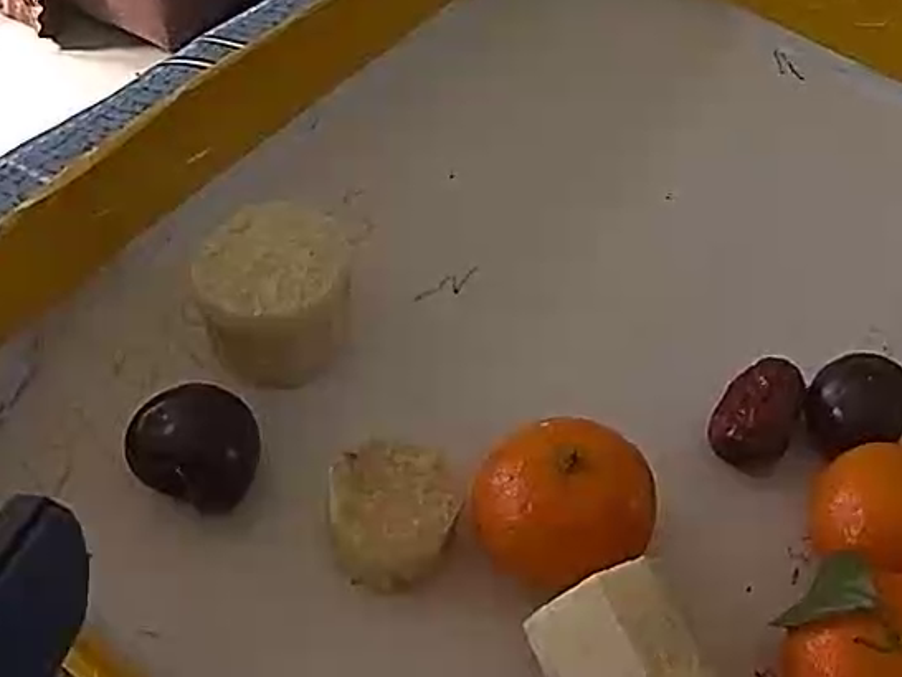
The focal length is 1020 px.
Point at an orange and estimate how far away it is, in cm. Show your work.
Position in the image: (564, 499)
Edge pixels: (479, 539), (645, 461)
Size in pixels = sqrt((645 - 479)^2 + (539 - 461)^2) = 183 px
Physical size ≈ 3.8 cm
Depth = focal length * physical size / size in pixels = 1020 * 3.8 / 183 = 21.2 cm
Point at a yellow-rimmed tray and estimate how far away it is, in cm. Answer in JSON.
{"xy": [626, 142], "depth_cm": 32.3}
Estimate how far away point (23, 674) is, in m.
0.086
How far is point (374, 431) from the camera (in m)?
0.235
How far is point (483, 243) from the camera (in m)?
0.284
